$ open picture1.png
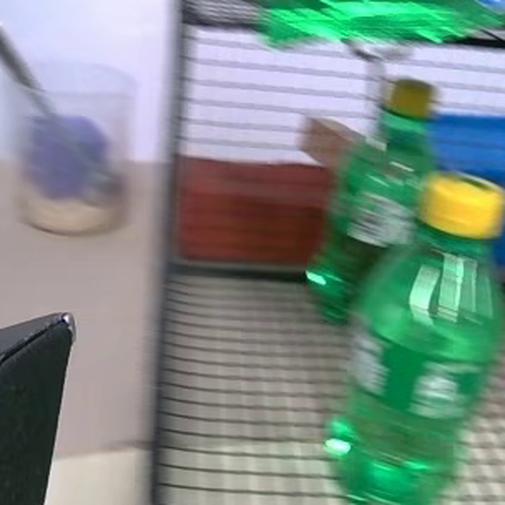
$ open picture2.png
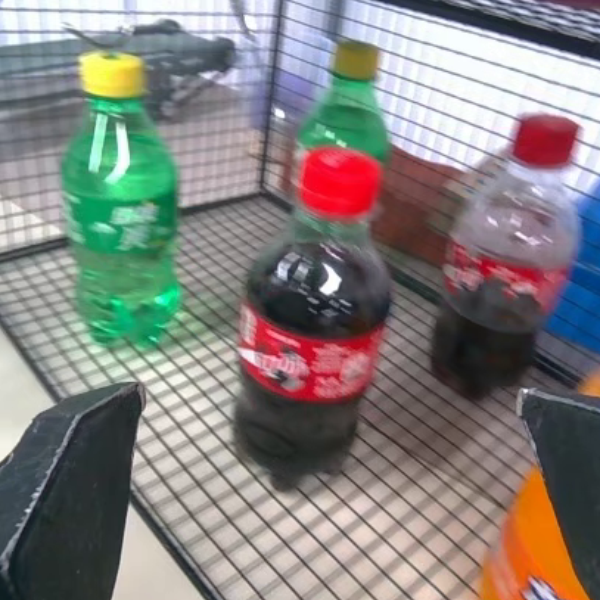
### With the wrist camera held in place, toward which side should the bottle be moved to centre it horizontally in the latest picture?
Right

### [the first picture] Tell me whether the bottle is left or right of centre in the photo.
Right

